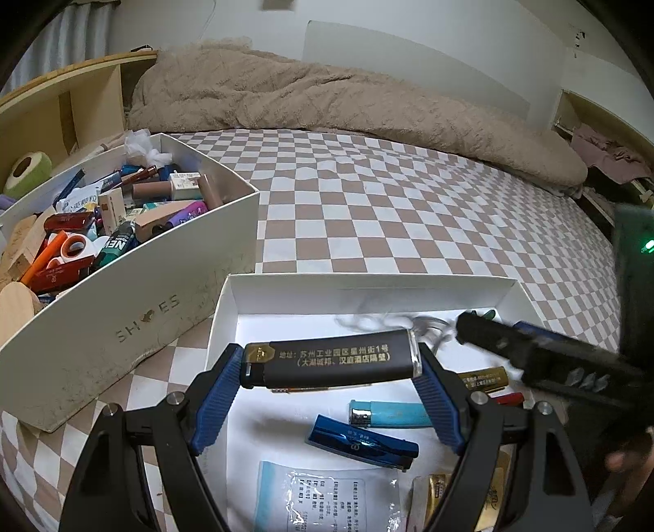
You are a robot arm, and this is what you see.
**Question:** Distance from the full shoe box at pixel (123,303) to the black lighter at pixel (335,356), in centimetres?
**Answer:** ~14.9cm

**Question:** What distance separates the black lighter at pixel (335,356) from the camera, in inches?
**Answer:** 4.0in or so.

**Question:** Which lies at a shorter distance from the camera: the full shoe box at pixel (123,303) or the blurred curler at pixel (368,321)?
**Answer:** The full shoe box is closest.

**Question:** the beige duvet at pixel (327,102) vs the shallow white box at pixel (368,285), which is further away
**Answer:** The beige duvet is the more distant one.

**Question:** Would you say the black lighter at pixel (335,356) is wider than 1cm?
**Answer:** yes

